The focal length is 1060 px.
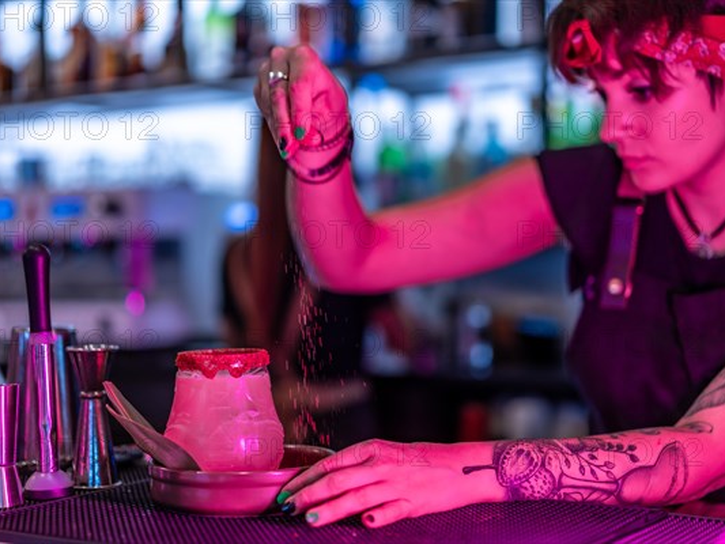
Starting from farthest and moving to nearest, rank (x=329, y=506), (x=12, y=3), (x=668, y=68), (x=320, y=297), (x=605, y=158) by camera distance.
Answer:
(x=12, y=3) → (x=320, y=297) → (x=605, y=158) → (x=668, y=68) → (x=329, y=506)

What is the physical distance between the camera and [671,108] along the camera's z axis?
5.04 ft

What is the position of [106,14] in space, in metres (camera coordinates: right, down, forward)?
(-1.11, -1.12, 4.60)

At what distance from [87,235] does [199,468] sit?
3332mm

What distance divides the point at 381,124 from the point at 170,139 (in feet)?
4.26

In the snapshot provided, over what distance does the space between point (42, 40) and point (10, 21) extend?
0.99 ft

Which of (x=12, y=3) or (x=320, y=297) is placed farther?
(x=12, y=3)

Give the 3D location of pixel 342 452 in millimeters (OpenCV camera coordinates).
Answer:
(-21, 181, 1062)

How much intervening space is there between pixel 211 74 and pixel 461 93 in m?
1.09

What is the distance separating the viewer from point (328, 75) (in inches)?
55.3

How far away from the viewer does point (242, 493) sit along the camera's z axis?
104 cm

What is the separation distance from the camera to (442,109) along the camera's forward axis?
3.86 m

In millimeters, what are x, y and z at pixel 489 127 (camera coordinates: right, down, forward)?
(429, -491, 3572)

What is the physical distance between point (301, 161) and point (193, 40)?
288cm

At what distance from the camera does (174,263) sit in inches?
163

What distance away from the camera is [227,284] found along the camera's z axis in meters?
3.32

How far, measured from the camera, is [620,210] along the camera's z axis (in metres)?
1.78

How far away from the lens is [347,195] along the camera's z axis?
1657mm

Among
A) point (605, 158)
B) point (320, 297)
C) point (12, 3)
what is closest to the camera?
point (605, 158)

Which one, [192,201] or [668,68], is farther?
[192,201]

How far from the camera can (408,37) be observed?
3.65 meters

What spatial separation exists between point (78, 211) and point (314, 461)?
11.1 ft

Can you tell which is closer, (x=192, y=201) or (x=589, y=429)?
(x=589, y=429)
